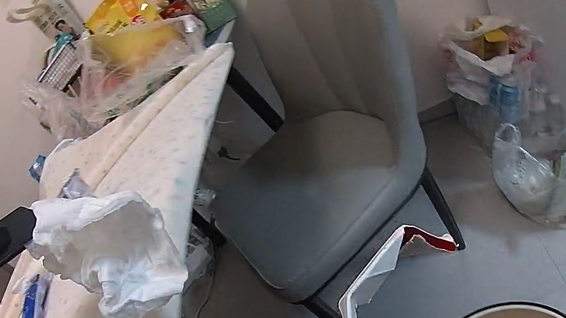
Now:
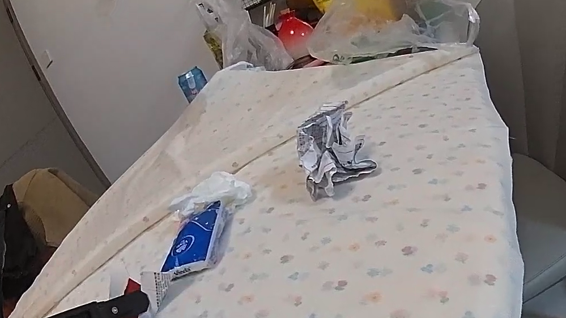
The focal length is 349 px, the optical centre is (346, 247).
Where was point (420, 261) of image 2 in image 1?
hidden
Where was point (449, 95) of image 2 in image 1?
[181, 108]
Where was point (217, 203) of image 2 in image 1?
[37, 276]
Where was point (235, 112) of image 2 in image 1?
hidden
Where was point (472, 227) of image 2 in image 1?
hidden
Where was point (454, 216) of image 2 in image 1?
hidden
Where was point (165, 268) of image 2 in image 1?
out of view
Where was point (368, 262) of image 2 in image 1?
hidden
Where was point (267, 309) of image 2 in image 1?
out of view
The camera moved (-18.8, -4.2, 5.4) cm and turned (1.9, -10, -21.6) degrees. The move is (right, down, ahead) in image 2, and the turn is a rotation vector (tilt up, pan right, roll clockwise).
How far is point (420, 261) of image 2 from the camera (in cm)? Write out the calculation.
Same point in image 1: hidden, so can't triangulate
Estimated depth ≈ 20.9 cm
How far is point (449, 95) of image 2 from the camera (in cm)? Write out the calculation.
Same point in image 1: (181, 108)
Lens distortion: too large to triangulate
Estimated depth ≈ 37.3 cm
